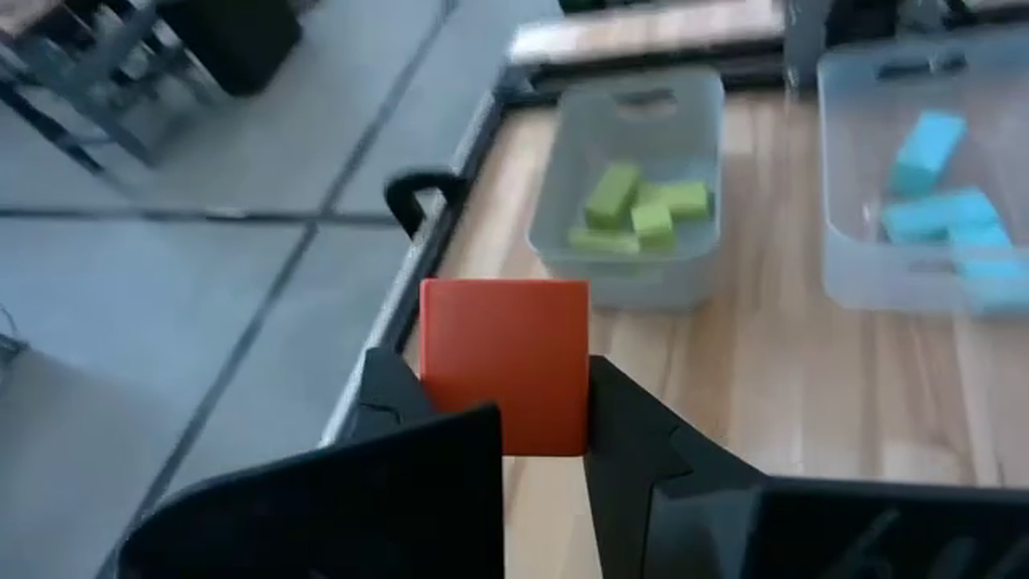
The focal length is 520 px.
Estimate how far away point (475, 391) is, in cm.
9.3
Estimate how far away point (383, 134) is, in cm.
240.9
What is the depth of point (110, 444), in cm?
181.3
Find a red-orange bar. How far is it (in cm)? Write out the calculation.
Pixel: (505, 327)
Edge pixels: (420, 368), (587, 368)
Span in the image = 587 - 420 = 167 px
True span ~ 3.0 cm
Depth = focal length * true span / span in the image = 520 * 3.0 / 167 = 9.3 cm
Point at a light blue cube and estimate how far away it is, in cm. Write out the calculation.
Pixel: (930, 145)
Edge pixels: (903, 194), (947, 113)
Span in the image = sqrt((947 - 903)**2 + (194 - 113)**2) = 92 px
True span ~ 6.9 cm
Depth = focal length * true span / span in the image = 520 * 6.9 / 92 = 39.0 cm
